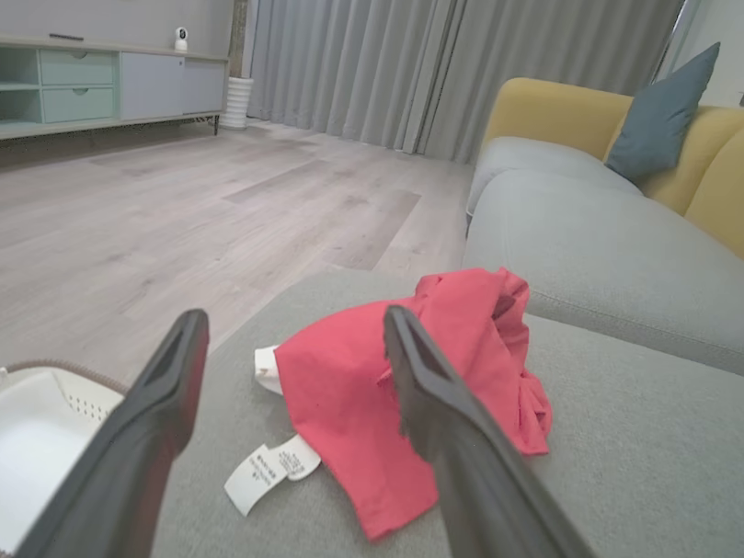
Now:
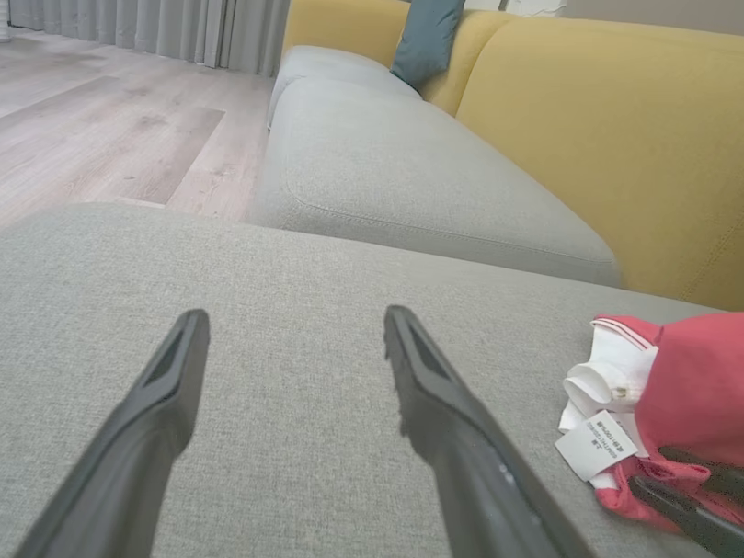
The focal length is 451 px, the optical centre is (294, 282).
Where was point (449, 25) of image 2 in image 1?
[680, 122]
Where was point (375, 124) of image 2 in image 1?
[597, 221]
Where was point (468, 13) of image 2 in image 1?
[703, 110]
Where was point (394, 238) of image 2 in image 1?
[623, 334]
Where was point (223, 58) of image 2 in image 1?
[421, 145]
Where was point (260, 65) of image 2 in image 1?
[456, 153]
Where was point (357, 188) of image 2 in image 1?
[584, 282]
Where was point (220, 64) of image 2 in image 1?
[417, 151]
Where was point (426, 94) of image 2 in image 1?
[648, 190]
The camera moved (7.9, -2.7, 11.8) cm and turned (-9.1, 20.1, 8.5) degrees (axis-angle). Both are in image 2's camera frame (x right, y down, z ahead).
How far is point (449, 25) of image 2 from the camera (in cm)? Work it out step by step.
Match in image 1: (680, 122)
Lens distortion: too large to triangulate
Depth ~ 162.9 cm
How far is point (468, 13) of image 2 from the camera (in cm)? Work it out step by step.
Match in image 1: (703, 110)
Lens distortion: too large to triangulate
Depth ~ 170.2 cm
